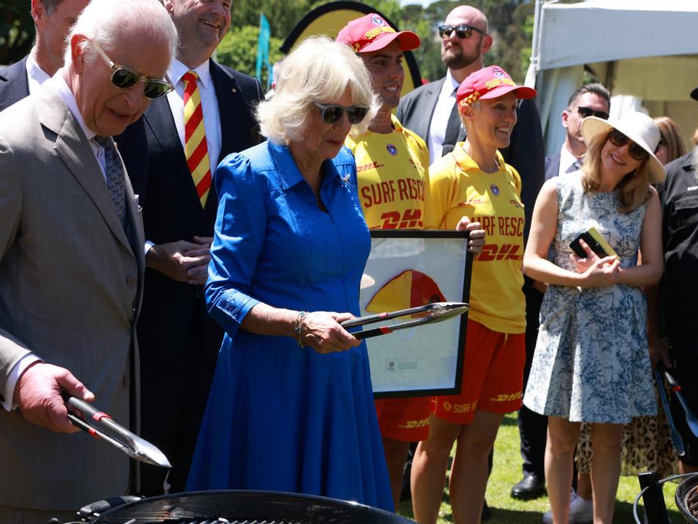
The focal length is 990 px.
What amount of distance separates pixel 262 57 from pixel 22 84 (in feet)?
46.1

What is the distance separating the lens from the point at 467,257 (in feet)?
13.6

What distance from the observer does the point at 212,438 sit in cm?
297

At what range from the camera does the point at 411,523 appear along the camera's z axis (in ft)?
6.38

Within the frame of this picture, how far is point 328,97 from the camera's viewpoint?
302 centimetres

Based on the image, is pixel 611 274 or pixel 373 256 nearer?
pixel 373 256

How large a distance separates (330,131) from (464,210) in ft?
5.59

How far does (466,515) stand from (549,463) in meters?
0.56

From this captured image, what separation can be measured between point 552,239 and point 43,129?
317 centimetres

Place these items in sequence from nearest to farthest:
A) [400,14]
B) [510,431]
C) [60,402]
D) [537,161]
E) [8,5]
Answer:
[60,402], [537,161], [510,431], [8,5], [400,14]

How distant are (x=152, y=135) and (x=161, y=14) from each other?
1.12 meters

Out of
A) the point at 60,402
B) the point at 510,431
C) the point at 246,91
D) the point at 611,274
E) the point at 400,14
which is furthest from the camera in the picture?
the point at 400,14

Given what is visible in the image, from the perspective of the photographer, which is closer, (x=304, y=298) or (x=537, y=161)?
(x=304, y=298)

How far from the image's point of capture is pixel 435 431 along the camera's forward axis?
4702 millimetres

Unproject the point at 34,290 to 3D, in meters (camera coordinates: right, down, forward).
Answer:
(-0.73, 0.07, 2.32)

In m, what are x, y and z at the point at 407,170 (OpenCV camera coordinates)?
(0.26, -0.40, 4.34)

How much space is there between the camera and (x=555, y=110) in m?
7.50

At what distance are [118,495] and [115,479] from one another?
0.05 meters

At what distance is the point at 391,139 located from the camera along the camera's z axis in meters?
4.40

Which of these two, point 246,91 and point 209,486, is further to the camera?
point 246,91

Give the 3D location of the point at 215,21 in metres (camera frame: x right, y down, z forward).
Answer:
(-0.49, -0.89, 3.69)

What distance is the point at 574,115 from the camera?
20.9 ft

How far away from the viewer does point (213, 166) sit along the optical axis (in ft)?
11.9
